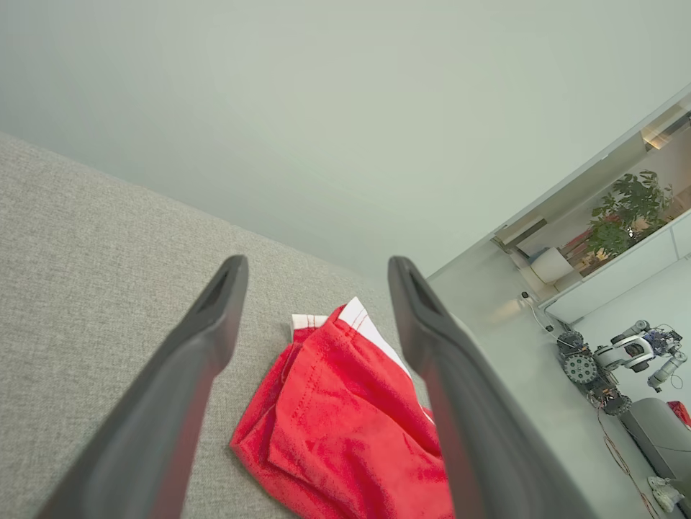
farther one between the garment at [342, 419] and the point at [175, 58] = The point at [175, 58]
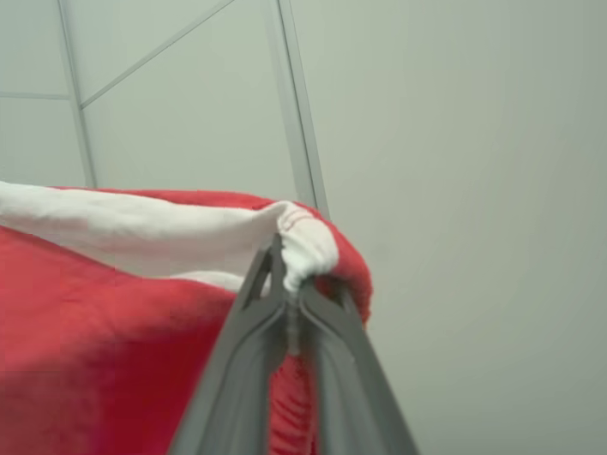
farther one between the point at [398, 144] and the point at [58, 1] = The point at [58, 1]
